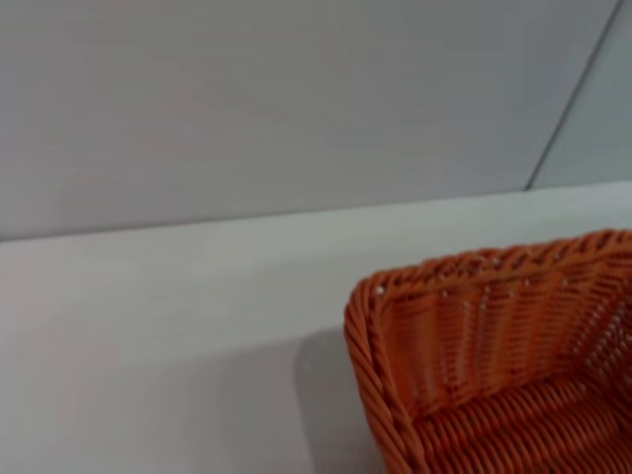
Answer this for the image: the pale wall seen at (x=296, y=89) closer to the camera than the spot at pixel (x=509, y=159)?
yes
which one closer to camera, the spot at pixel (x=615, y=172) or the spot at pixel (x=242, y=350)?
the spot at pixel (x=242, y=350)
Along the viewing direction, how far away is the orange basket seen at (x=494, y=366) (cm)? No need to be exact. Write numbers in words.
thirty-six centimetres
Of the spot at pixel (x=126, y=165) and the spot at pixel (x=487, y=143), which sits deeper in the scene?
the spot at pixel (x=487, y=143)
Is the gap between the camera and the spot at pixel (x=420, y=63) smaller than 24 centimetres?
no
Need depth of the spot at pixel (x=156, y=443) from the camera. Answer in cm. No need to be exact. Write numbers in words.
thirty-two centimetres
